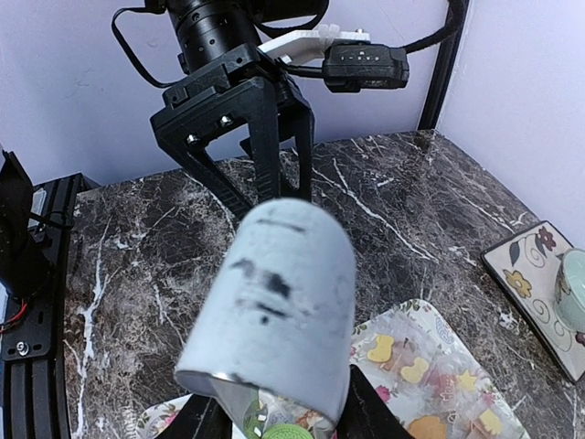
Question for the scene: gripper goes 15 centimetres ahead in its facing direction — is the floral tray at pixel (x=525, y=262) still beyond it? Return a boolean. True
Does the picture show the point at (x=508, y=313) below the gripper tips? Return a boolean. False
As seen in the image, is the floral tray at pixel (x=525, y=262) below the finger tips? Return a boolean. False
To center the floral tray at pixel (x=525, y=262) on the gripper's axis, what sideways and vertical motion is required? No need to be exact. Right by 33 centimetres, down by 11 centimetres
